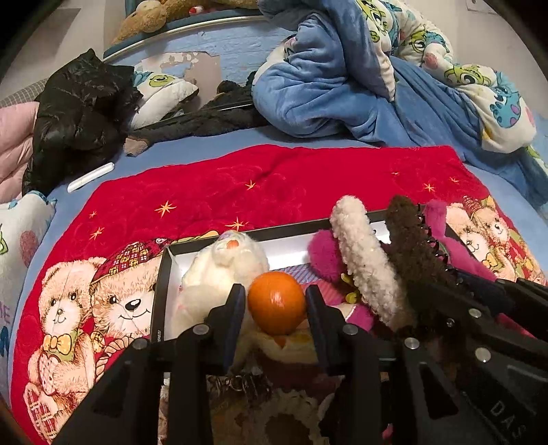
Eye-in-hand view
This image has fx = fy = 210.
In camera coordinates, pixel (x=307, y=207) has a depth of 27.3 centimeters.
Straight-line distance, pixel (x=221, y=372) to pixel (x=141, y=85): 97.8 centimeters.
Relative to the camera, pixel (x=310, y=354) sits at a depth of 9.4 centimeters.
The camera is separated from pixel (x=337, y=193) by 29.2 centimeters.
The camera's distance to pixel (x=105, y=229) comes out to 24.3 centimeters.
